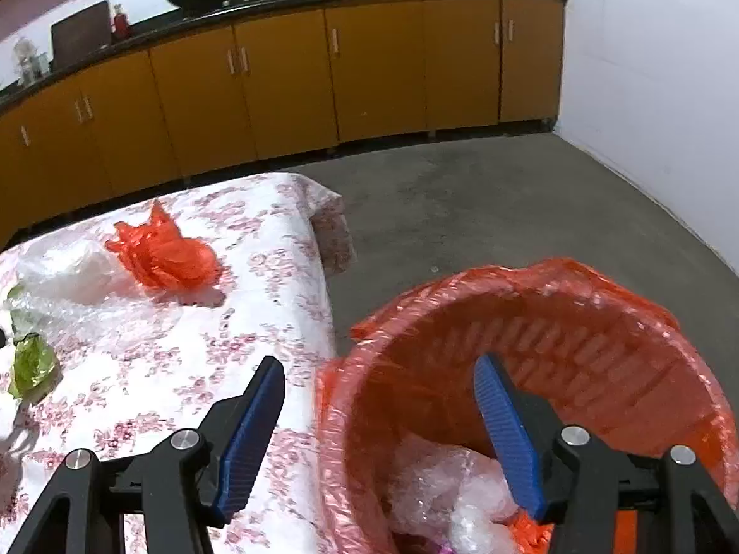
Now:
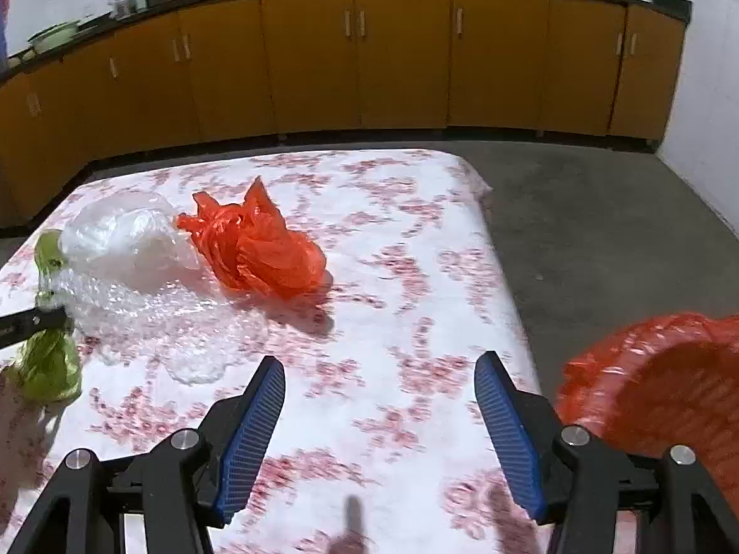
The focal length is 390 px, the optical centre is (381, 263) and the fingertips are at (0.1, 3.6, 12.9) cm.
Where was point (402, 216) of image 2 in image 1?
[228, 233]
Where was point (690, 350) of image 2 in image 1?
[487, 300]
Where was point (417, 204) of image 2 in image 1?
[243, 221]
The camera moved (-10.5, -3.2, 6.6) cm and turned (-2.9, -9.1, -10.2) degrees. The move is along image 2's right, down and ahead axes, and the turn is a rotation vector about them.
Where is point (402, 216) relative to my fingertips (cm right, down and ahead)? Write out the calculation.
In image 1: (228, 233)
Lens distortion: too large to triangulate
Depth by eye ≈ 33.5 cm
Right of the camera = (x - centre x) × depth / focal length = (402 - 381) × 33.5 / 390 = 1.8 cm
Down from the camera = (y - centre y) × depth / focal length = (216 - 263) × 33.5 / 390 = -4.0 cm
Offset = (right, down, depth) - fingertips = (1.8, -4.0, 33.5) - (0.1, 3.6, 12.9) = (1.7, -7.6, 20.6) cm
Would the fingertips close on that exact spot? no
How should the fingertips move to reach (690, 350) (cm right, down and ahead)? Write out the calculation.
In image 1: (487, 300)
Lens distortion: too large to triangulate
Depth by eye ≈ 21.6 cm
Right of the camera ≈ 23.0 cm
Down from the camera ≈ 6.5 cm
Offset = (right, down, depth) - fingertips = (23.0, 6.5, 21.6) - (0.1, 3.6, 12.9) = (22.9, 2.9, 8.7) cm
Would the fingertips close on that exact spot? no
